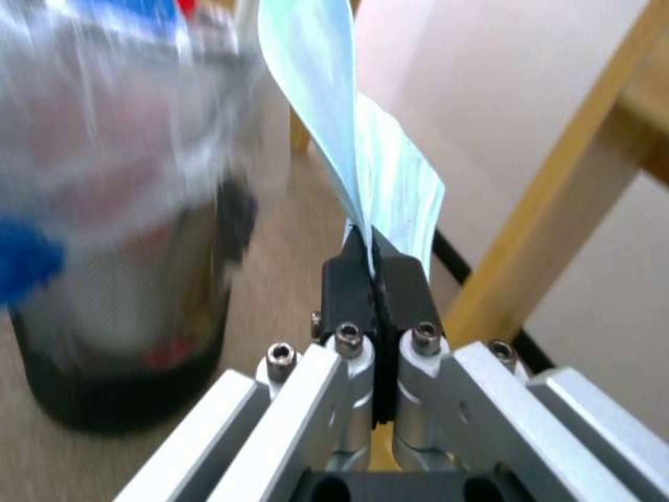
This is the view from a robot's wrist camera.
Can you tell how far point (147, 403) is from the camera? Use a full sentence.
The depth at point (147, 403) is 43 cm.

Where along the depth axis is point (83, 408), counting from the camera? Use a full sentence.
The depth of point (83, 408) is 39 cm.

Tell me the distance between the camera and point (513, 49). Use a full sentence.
The distance from the camera to point (513, 49) comes out to 95 cm.

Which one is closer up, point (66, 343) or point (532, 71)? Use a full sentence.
Looking at point (66, 343) and point (532, 71), the camera sits closer to point (66, 343).

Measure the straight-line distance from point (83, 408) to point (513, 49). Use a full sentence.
Point (83, 408) and point (513, 49) sit about 112 cm from each other.

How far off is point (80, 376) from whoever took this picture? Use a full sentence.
The range from the camera to point (80, 376) is 38 cm.

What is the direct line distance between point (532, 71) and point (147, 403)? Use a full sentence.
Measured point to point, point (532, 71) and point (147, 403) are 105 cm apart.

